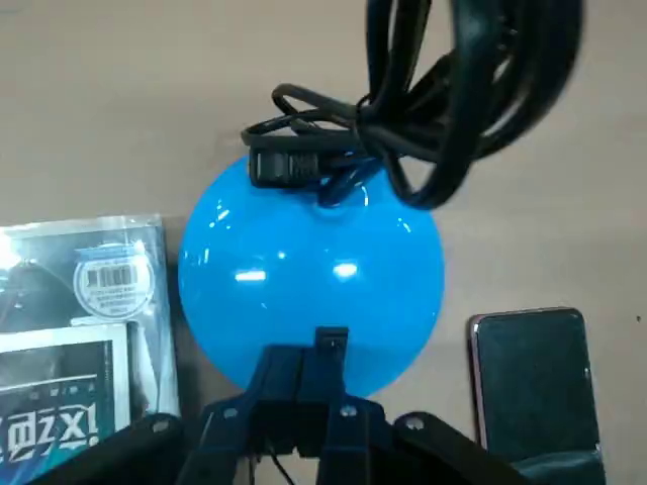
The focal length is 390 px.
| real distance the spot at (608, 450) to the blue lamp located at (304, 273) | 214mm |
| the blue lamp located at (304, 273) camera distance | 198mm |
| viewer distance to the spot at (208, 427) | 90mm |
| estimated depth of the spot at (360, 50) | 228mm |
